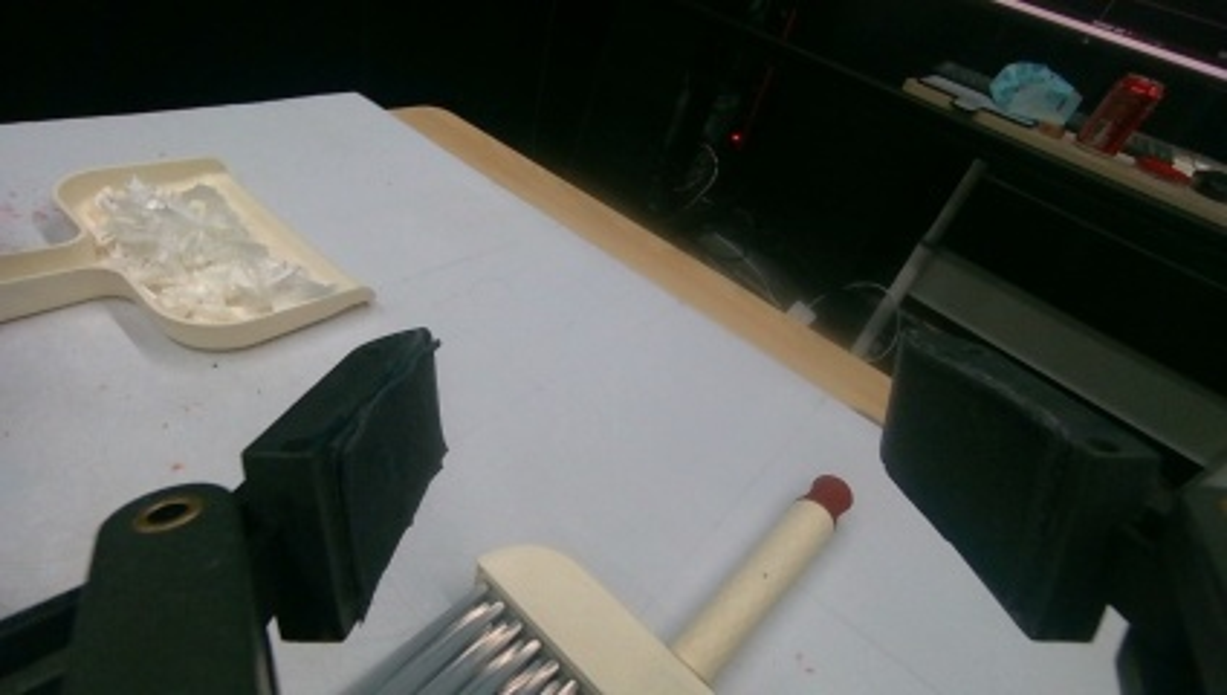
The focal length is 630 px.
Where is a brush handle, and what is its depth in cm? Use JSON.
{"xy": [756, 586], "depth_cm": 26.2}
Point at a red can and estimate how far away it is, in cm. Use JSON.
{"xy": [1135, 94], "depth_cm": 94.9}
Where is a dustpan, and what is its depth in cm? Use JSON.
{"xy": [56, 276], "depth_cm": 30.1}
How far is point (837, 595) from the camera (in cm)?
29.4
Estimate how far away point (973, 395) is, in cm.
8.1
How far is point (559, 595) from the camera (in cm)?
23.4
